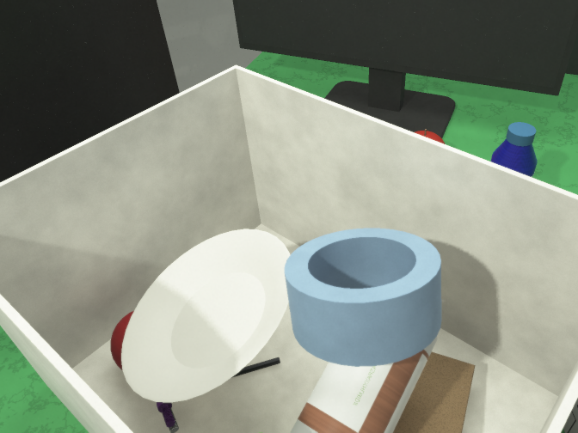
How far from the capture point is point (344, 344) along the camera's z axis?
1.048 ft

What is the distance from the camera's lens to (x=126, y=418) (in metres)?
0.483

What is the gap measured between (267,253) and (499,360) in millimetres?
252

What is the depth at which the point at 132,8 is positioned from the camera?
1.142 metres

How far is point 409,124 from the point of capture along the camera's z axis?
0.804m

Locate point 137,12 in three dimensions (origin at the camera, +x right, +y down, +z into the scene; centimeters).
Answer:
(-33.6, -45.5, 115.9)

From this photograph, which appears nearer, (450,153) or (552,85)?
(450,153)

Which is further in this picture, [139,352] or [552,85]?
[552,85]

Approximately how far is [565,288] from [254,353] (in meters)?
0.247

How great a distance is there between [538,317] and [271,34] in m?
0.618

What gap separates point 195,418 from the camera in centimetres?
47.6

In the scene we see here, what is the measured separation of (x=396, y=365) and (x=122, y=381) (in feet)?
0.966

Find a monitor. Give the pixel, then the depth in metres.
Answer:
[419,46], 0.738 metres

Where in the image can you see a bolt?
[166,412]

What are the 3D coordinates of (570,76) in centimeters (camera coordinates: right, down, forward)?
(52.0, -25.8, 90.1)

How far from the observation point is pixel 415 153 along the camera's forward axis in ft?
1.366

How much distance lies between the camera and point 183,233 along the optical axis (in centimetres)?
56.7

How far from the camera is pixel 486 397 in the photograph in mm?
462

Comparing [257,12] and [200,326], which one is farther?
[257,12]
